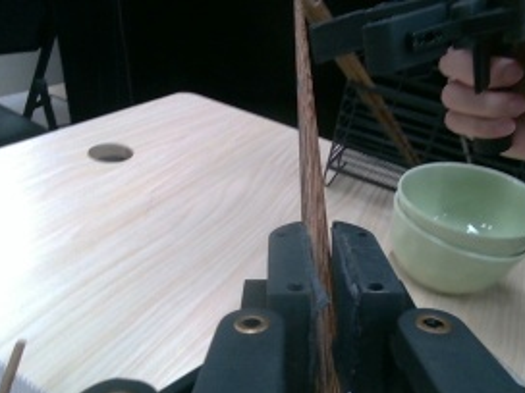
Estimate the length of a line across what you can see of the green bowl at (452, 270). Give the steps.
Actual size ≈ 9.4 cm
Opposite edges: (392, 236), (502, 276)
Size in pixels = √((502 - 392)² + (276 - 236)²) = 117 px
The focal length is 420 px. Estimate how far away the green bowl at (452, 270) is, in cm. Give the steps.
Distance from the camera = focal length × actual size / size in pixels = 420 × 9.4 / 117 = 33.7 cm
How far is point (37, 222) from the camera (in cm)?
36.4
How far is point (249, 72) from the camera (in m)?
1.300
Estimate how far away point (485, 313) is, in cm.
37.1
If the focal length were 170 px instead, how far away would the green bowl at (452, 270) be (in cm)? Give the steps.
Distance from the camera = focal length × actual size / size in pixels = 170 × 9.4 / 117 = 13.7 cm
